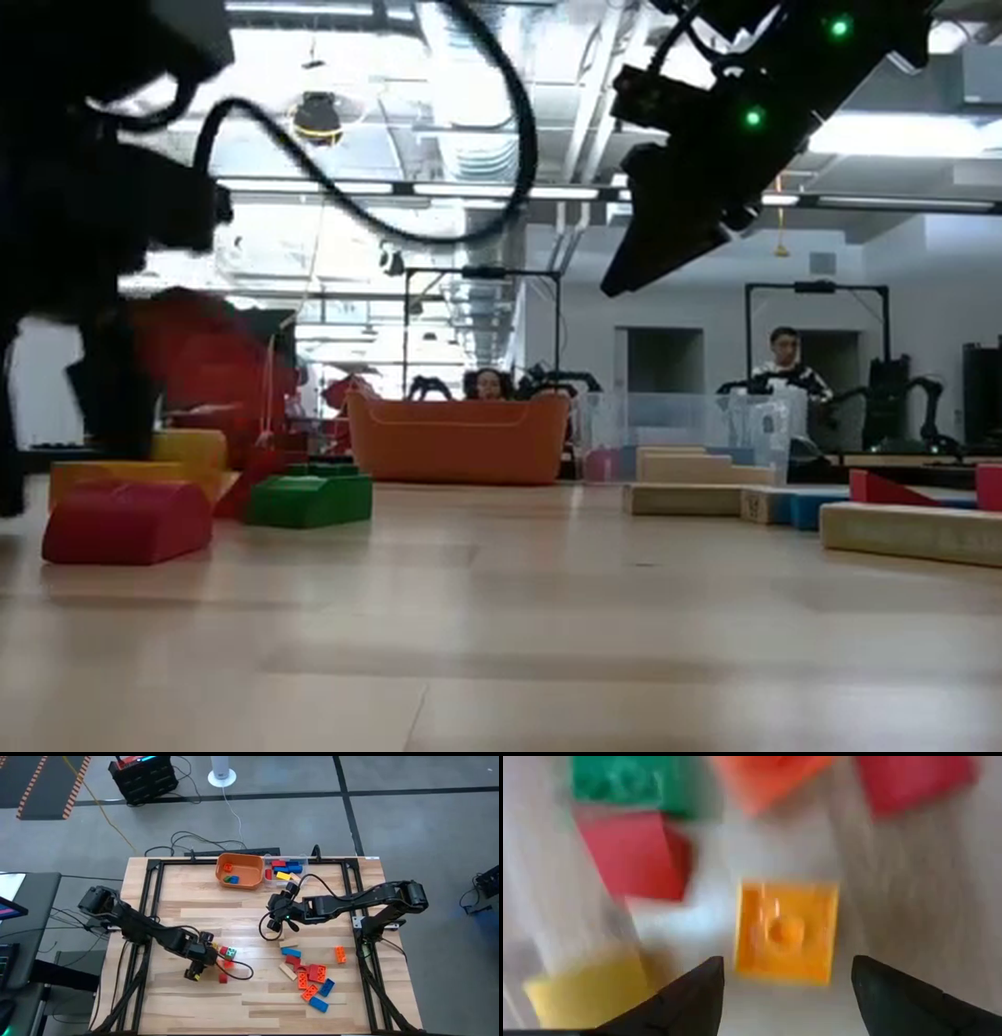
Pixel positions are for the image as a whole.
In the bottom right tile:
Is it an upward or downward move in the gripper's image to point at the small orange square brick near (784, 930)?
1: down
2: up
2
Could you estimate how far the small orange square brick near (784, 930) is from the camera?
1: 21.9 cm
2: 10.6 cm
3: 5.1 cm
2
